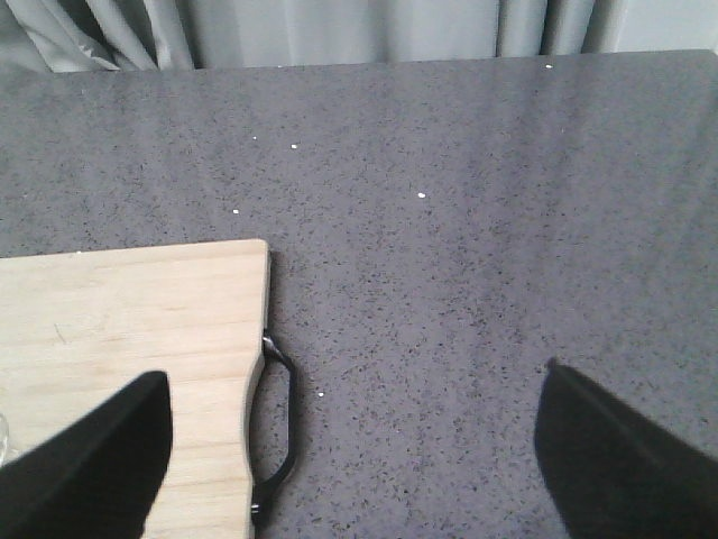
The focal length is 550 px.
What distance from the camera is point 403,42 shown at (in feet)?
2.049

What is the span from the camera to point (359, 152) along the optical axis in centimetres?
50.2

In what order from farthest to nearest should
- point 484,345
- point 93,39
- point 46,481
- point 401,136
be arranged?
point 93,39, point 401,136, point 484,345, point 46,481

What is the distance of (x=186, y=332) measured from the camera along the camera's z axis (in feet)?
1.104

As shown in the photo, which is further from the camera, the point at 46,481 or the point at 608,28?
the point at 608,28

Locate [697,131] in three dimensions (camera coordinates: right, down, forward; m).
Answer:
(0.301, -0.113, 0.499)

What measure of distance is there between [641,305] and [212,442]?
277mm

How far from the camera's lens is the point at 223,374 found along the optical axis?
314mm

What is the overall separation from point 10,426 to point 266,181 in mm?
259

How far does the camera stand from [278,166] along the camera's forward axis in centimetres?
48.9

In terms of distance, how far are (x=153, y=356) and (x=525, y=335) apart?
8.96 inches

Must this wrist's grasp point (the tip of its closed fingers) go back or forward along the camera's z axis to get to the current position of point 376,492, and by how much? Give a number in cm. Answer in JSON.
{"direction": "forward", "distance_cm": 16.5}

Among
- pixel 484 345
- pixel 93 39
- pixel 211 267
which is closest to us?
pixel 484 345

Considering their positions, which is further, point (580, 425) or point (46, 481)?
point (580, 425)

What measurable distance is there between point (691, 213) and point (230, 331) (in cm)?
35.1

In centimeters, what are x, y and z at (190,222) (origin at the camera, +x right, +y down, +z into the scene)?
(-13.8, -2.8, 43.8)

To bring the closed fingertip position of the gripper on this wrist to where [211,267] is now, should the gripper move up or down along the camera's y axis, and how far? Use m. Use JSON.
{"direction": "up", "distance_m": 0.025}

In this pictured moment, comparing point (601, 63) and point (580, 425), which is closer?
point (580, 425)

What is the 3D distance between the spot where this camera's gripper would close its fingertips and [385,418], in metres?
0.203

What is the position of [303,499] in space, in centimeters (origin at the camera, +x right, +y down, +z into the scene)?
(-3.0, 12.3, 28.1)

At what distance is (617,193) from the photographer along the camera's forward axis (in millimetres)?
443

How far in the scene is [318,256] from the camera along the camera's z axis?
40.6 cm

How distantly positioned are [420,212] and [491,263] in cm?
7.5

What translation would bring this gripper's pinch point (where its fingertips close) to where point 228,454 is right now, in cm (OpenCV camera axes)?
(-6.9, 6.7, 16.2)

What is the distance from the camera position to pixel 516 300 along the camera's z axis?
1.209 feet

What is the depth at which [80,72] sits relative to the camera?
63.3cm

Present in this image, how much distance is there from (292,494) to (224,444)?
43 millimetres
